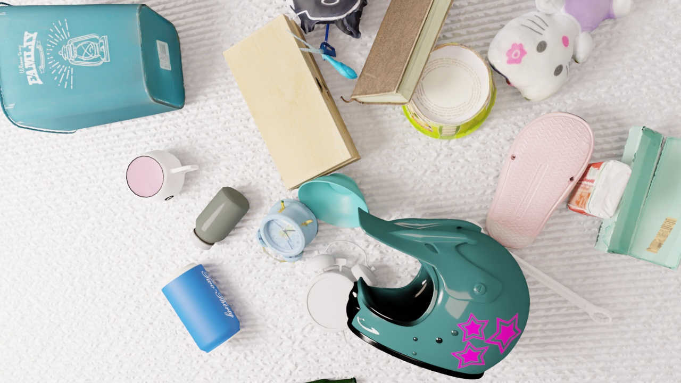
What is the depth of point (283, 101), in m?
0.742
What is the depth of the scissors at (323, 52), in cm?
75.6
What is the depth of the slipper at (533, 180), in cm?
73.5
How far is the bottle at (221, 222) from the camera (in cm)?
83.8
